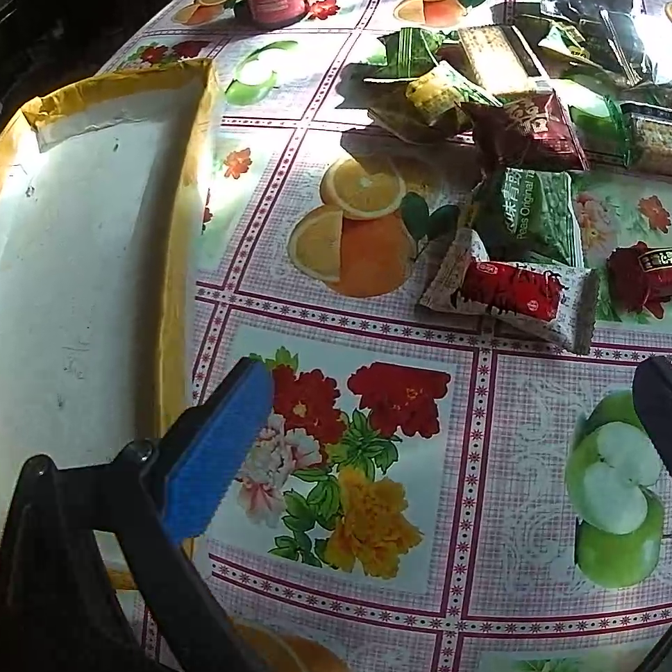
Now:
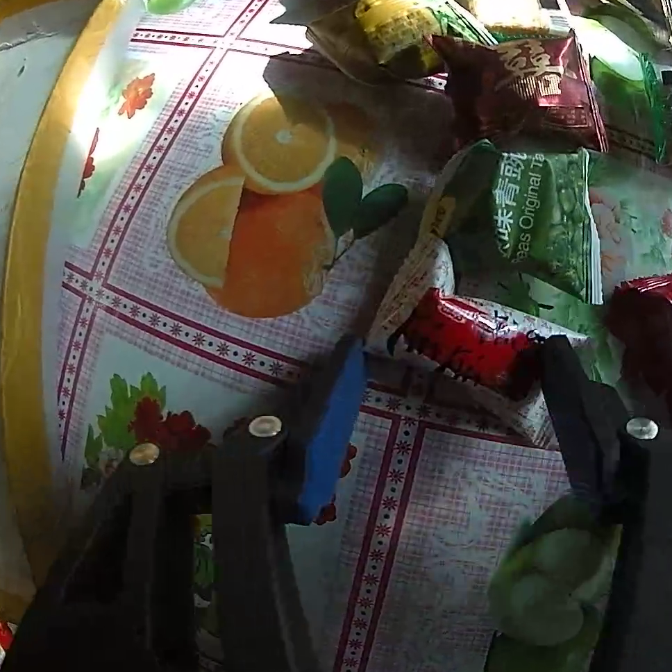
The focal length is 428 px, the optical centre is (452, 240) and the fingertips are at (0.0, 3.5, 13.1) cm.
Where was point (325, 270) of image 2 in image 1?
[412, 261]
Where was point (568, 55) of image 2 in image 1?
[551, 106]
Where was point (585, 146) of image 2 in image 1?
[572, 168]
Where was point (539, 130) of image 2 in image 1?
[537, 157]
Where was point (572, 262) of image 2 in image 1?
[558, 238]
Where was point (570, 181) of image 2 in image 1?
[555, 188]
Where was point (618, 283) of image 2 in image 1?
[613, 249]
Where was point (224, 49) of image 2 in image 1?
[304, 129]
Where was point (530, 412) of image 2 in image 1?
[562, 328]
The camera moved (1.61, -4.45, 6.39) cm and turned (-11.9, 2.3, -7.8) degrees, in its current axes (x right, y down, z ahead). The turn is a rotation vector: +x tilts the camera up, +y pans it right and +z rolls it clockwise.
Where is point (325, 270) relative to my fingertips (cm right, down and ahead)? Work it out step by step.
Same point in image 1: (412, 261)
Lens distortion: small
Without the rotation = (412, 261) rotated by (11.9, -2.3, 7.8) degrees = (398, 165)
Parallax in y = 165 - 270 = -105 px
Pixels from centre = 165 - 240 = -75 px
Depth = (focal length * move down - pixels from centre * move ahead) / parallax = (428 * (-4.45) - (-75) * 6.39) / (-105) = (-1904.6 - (-479.25)) / (-105) = -1425.35 / (-105) = 13.6 cm
Right of the camera = (x - centre x) * depth / focal length = (325 - 452) * 13.6 / 428 = -4.0 cm
Down from the camera = (y - centre y) * depth / focal length = (270 - 240) * 13.6 / 428 = 1.0 cm
From the fingertips = (right, down, depth) - fingertips = (-4.0, 1.0, 13.6) - (0.0, 3.5, 13.1) = (-4.0, -2.5, 0.5) cm
Between the fingers? no
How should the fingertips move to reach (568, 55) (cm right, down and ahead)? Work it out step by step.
Same point in image 1: (551, 106)
Lens distortion: too large to triangulate
Depth ~ 14.2 cm
Right of the camera ~ 4.2 cm
Down from the camera ~ -6.8 cm
From the fingertips = (right, down, depth) - fingertips = (4.2, -6.8, 14.2) - (0.0, 3.5, 13.1) = (4.2, -10.3, 1.1) cm
Between the fingers? no
